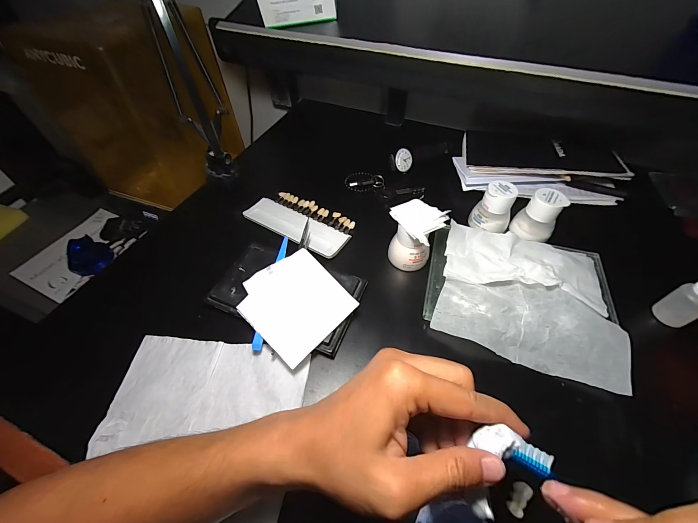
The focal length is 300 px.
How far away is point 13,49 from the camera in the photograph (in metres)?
0.42

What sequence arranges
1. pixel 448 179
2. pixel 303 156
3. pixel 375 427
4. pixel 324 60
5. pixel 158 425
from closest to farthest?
pixel 375 427, pixel 158 425, pixel 448 179, pixel 324 60, pixel 303 156

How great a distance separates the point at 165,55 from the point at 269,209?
0.21 meters

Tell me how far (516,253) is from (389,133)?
0.49m

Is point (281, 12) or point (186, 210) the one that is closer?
point (281, 12)

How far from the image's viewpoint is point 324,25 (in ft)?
1.35

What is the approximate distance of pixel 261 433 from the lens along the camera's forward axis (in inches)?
7.54

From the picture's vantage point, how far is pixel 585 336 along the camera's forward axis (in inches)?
11.69

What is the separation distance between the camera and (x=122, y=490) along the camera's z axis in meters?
0.18

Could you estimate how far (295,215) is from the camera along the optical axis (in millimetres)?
429

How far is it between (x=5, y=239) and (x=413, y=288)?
2.744 feet

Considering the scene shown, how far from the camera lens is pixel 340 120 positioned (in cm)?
71.6

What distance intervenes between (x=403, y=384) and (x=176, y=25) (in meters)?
0.44

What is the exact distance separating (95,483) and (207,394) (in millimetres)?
102

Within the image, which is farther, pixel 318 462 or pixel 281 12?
pixel 281 12

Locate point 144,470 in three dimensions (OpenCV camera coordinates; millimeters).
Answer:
(-124, 127, 183)

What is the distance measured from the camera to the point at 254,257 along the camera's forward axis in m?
0.36

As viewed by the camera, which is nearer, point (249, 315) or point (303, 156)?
point (249, 315)

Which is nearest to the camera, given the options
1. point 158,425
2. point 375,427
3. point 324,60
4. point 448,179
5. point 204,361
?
point 375,427

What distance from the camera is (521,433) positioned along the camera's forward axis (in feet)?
0.60

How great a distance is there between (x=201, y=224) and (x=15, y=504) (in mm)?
411

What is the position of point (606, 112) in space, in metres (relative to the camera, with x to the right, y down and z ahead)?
(0.386, -0.223, 0.453)

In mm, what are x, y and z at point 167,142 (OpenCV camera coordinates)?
(-308, -203, 516)
